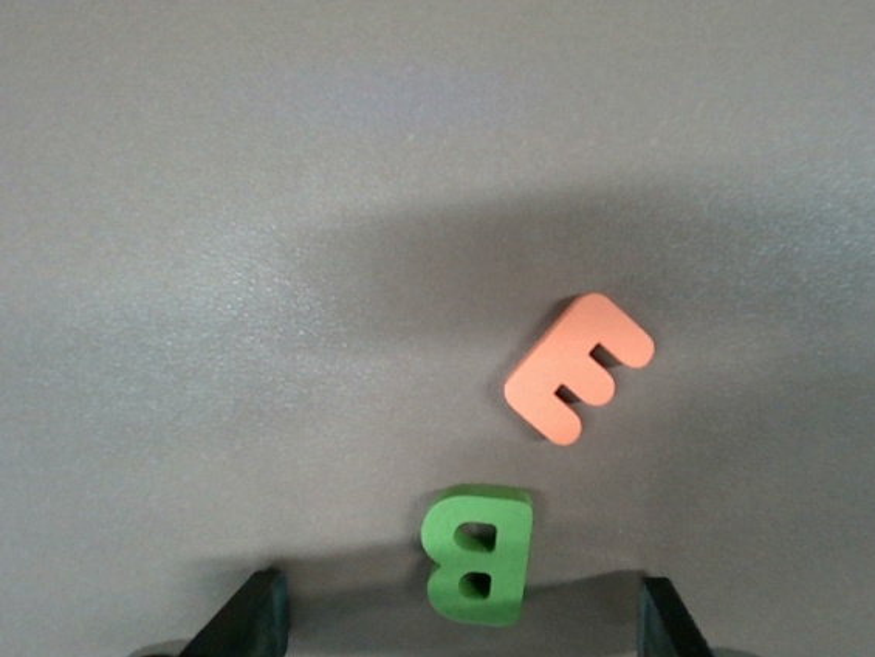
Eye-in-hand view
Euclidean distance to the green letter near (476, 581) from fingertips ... 21 millimetres
